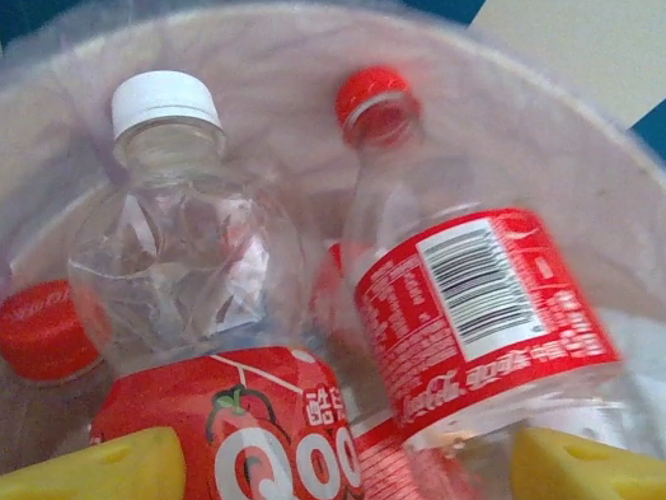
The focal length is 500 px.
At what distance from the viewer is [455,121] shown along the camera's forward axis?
205mm

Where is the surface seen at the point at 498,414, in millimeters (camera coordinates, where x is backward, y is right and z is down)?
(-115, 39, 39)

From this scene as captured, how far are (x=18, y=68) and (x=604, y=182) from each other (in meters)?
0.194

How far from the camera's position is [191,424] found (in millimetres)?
91

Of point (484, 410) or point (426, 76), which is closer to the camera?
point (484, 410)

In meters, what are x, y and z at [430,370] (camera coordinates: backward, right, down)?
(-0.123, 0.024, 0.030)

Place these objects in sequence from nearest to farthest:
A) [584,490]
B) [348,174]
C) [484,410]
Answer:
[584,490] < [484,410] < [348,174]

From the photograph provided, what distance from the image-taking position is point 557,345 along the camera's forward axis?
0.376ft

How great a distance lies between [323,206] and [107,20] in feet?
0.438

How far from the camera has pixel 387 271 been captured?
14.0 centimetres

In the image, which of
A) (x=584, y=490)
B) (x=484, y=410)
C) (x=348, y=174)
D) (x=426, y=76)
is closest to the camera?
(x=584, y=490)

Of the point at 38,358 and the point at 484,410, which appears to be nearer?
the point at 484,410

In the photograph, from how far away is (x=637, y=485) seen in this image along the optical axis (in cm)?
6.8

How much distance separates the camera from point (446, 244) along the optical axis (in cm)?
13.1

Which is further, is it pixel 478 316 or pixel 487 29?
pixel 487 29

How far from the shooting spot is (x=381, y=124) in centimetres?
18.6

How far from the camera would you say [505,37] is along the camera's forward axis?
262 mm

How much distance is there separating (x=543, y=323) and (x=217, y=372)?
7.6cm

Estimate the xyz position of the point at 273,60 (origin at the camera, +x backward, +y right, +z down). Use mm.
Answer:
(-176, -21, -66)

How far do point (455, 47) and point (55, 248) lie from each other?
15.5 cm

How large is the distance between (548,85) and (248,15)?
109mm

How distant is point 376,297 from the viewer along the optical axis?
142mm

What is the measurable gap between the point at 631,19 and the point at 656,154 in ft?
0.351
